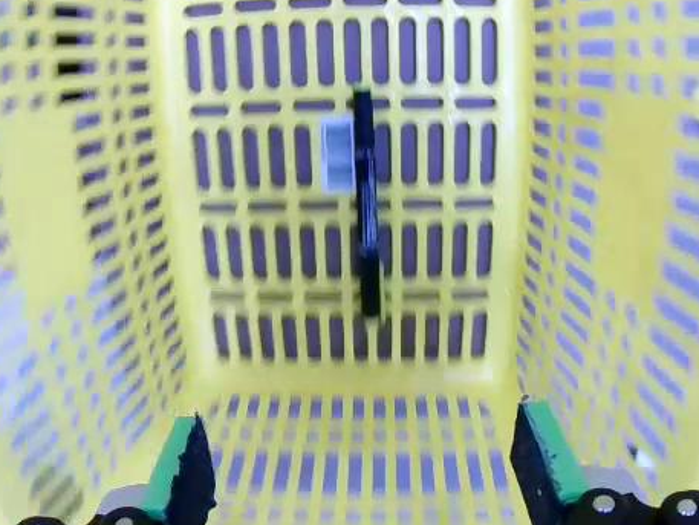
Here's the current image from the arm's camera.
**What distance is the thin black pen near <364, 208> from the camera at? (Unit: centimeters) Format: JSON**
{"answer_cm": 27.9}

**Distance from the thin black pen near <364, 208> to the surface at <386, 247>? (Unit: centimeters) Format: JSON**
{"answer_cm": 3.0}

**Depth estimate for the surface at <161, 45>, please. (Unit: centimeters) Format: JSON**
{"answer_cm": 26.1}

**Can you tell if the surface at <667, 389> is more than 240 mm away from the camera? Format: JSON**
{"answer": false}

